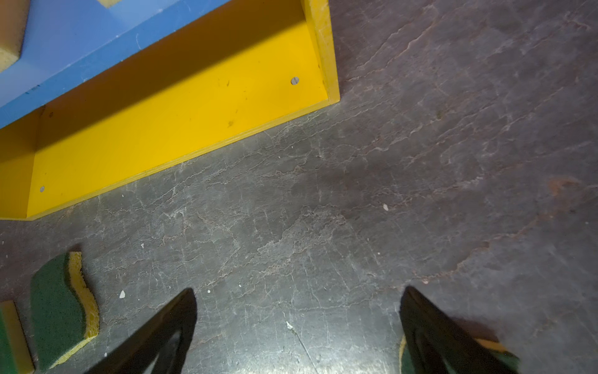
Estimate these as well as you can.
* **the blue board at pixel (82, 36) left-right relation to gripper:** Left.
* **the blue board at pixel (82, 36) up/down offset (gripper frame):** 4.2 inches up.
* **forward distance from fingertips along the gripper's pointing direction to the blue board at pixel (82, 36):** 3.8 inches.
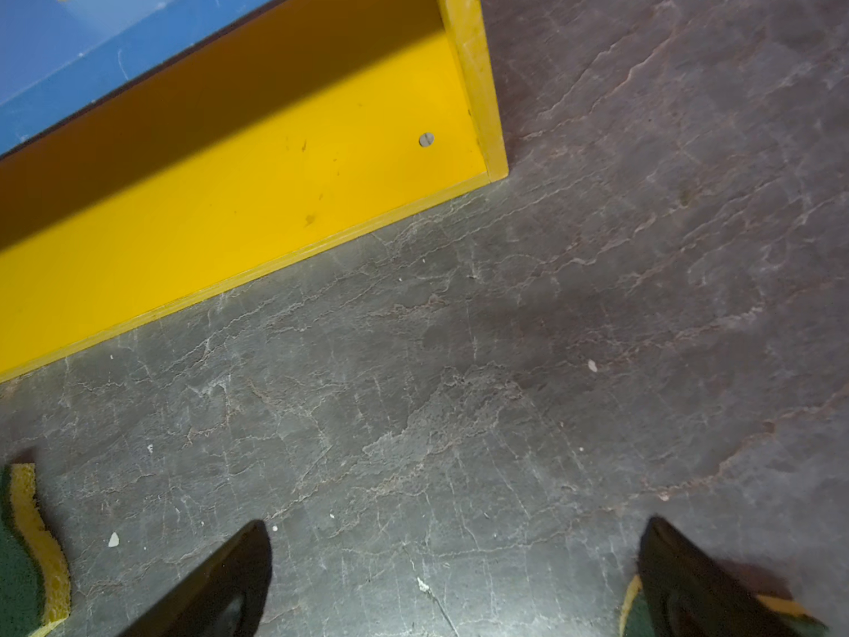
* **the blue board at pixel (15, 62) left-right relation to gripper:** Left.
* **the blue board at pixel (15, 62) up/down offset (gripper frame):** 4.2 inches up.
* **forward distance from fingertips along the gripper's pointing direction to the blue board at pixel (15, 62):** 3.5 inches.
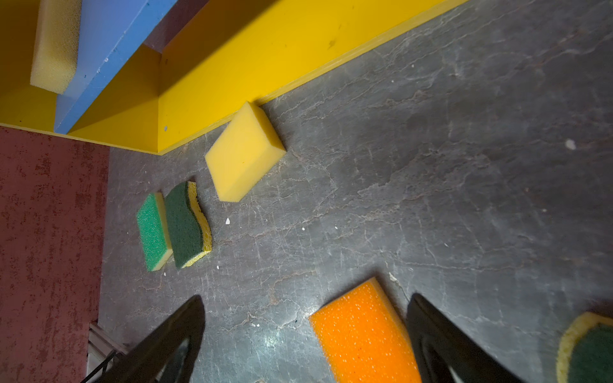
* **the blue board at pixel (118, 23) left-right relation to gripper:** Left.
* **the yellow sponge at pixel (247, 149) up/down offset (gripper frame):** 0.6 inches up.
* **forward distance from fingertips along the gripper's pointing direction to the yellow sponge at pixel (247, 149):** 6.9 inches.
